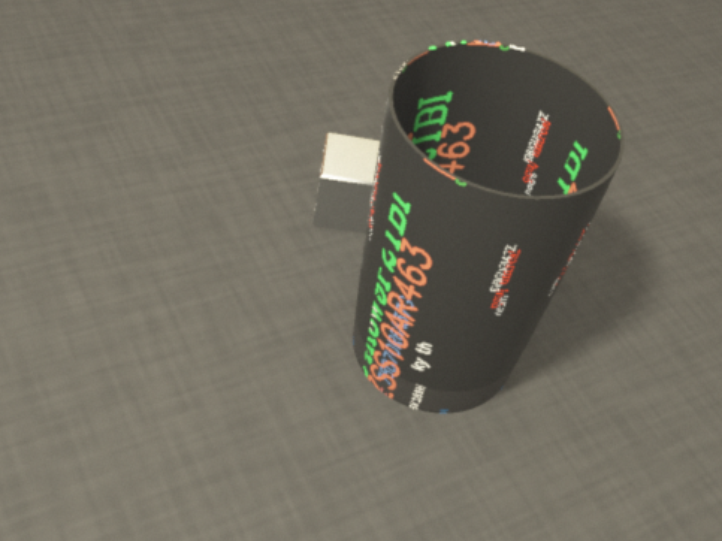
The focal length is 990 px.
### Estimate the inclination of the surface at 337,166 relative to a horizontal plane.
about 0°

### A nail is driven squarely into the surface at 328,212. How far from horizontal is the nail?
about 0°

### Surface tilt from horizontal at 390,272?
about 87°

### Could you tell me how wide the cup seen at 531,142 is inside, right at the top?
about 7 cm

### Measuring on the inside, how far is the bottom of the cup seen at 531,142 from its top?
about 11 cm

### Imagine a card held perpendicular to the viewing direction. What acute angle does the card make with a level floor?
about 42°

